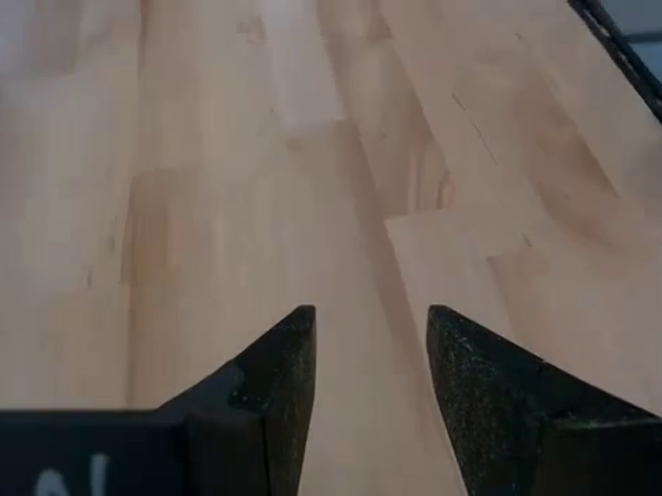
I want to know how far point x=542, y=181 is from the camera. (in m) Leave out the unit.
0.258
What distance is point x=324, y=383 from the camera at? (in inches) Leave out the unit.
7.9
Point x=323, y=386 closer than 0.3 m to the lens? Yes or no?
Yes.
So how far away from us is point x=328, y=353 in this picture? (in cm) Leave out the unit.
20.7
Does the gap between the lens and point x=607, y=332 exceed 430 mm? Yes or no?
No.
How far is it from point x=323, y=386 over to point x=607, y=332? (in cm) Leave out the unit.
13.9
